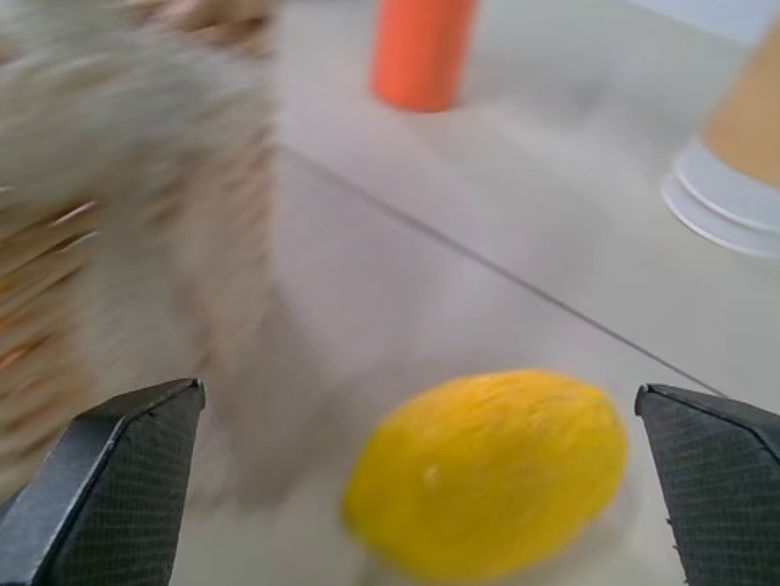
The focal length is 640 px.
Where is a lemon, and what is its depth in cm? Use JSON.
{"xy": [486, 472], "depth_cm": 14.2}
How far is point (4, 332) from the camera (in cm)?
11.1
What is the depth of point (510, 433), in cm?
14.2
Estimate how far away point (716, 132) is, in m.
0.277
